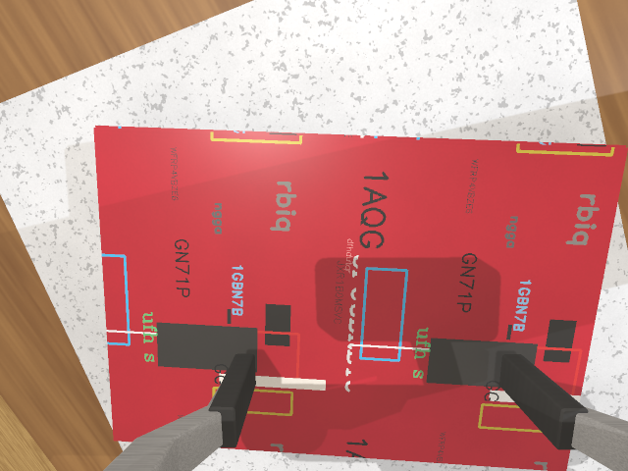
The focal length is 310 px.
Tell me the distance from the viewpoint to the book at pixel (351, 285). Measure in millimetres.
Approx. 121 millimetres.

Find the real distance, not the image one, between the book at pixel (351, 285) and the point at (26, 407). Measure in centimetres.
Approx. 18.3 centimetres.

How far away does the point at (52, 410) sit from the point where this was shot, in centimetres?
Approx. 16.0 centimetres.

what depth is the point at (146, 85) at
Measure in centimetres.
Approx. 13.3 centimetres.

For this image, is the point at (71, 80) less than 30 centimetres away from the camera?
Yes.

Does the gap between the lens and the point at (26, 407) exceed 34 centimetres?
No.

